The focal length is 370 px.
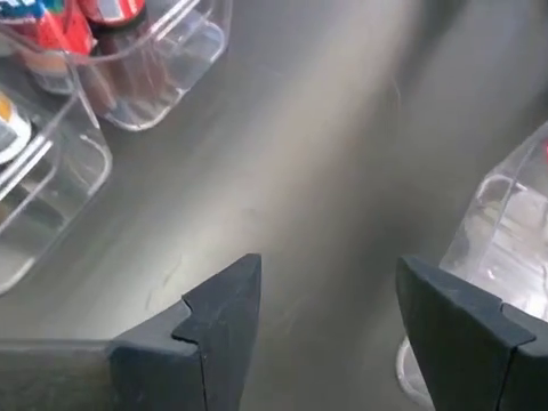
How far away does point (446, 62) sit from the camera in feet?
1.303

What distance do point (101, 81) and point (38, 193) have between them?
8.5 centimetres

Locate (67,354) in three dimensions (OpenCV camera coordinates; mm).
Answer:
(-20, 14, 36)

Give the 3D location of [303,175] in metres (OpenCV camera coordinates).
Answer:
(0.027, -0.028, 0.338)

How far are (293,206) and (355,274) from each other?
8.0 cm

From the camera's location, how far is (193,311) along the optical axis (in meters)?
0.070

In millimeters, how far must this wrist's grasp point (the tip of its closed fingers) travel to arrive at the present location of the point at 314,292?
204

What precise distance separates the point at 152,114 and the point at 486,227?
325 mm

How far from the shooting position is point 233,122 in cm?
35.0

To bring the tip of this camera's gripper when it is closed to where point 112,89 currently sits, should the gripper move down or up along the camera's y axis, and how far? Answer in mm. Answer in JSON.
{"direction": "up", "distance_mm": 105}

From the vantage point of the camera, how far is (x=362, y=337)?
296mm

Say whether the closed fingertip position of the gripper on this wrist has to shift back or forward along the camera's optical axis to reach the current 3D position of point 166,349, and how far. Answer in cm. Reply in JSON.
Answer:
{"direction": "back", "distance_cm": 5.6}

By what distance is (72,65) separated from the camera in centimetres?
23.2

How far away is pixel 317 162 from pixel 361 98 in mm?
88

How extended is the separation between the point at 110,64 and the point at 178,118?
0.108 m

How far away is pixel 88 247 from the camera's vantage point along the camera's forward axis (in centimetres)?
30.3

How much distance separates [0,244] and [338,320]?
0.245 meters

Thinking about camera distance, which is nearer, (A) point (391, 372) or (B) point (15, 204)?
(B) point (15, 204)

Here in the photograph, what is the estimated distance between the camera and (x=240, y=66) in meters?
0.371

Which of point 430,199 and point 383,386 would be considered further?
point 430,199

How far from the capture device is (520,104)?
1.271 feet

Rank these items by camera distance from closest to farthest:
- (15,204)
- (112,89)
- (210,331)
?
1. (210,331)
2. (15,204)
3. (112,89)

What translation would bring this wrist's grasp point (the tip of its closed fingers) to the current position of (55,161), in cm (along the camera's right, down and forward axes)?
(-15.5, -4.8, 13.3)

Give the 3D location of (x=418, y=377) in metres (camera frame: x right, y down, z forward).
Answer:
(0.116, 0.138, 0.288)

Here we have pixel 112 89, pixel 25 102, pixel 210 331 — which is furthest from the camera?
pixel 25 102

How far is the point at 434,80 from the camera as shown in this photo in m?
0.387

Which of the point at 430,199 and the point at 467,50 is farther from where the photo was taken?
the point at 467,50
